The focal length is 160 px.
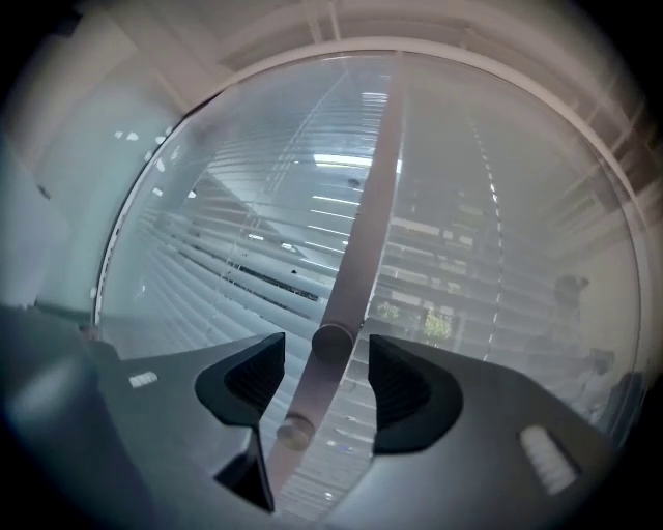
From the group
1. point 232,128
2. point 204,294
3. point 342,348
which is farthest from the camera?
point 232,128

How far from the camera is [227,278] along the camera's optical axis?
19.0 centimetres

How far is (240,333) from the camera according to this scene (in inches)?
6.35

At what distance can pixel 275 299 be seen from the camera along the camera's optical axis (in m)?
0.16

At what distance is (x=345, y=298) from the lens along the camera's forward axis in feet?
0.41

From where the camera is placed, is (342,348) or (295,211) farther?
(295,211)

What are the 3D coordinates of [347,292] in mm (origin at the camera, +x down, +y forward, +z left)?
(27, 125, -15)

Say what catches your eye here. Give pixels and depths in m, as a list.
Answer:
- mullion (367, 239): 0.136 m
- small round knob (334, 343): 0.105 m

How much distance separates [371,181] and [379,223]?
5.1cm

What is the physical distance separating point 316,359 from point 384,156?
0.712 feet

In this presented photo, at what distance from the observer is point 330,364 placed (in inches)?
4.14

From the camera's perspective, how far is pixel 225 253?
0.20 meters

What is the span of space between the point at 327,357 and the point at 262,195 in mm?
234

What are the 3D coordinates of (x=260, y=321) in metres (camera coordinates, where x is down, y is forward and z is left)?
(0.069, 0.160, 0.076)

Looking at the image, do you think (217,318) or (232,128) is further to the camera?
(232,128)

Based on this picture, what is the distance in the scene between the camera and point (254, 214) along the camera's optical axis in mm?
215

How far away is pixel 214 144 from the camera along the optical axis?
343 millimetres

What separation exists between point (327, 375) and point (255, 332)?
9.7cm
